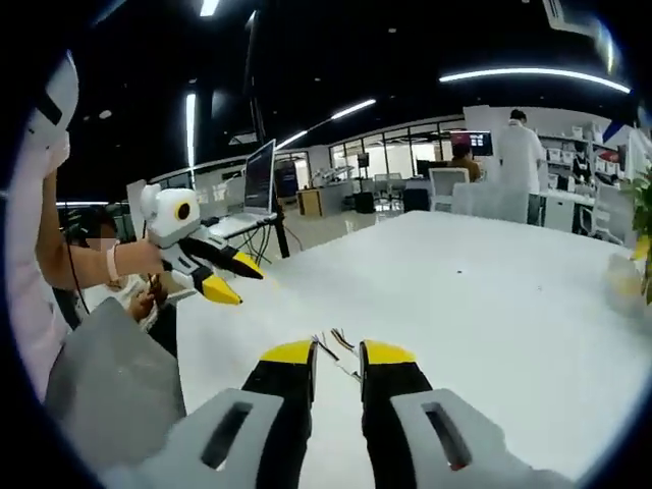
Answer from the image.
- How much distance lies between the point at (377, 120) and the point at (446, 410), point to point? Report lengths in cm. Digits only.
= 623.3
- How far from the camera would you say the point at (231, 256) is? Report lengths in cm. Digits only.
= 24.4
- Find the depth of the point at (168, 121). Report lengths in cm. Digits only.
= 236.0
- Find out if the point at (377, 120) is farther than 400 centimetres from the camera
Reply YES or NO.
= YES.
